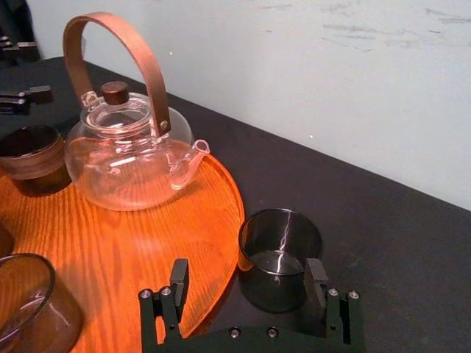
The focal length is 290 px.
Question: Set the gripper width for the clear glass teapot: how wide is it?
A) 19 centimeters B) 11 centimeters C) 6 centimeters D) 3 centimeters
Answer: A) 19 centimeters

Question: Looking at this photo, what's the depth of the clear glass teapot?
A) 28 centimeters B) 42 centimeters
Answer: A) 28 centimeters

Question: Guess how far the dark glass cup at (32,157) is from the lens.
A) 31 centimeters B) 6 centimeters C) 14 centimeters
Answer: A) 31 centimeters

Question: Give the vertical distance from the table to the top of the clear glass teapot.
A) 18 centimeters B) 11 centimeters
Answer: A) 18 centimeters

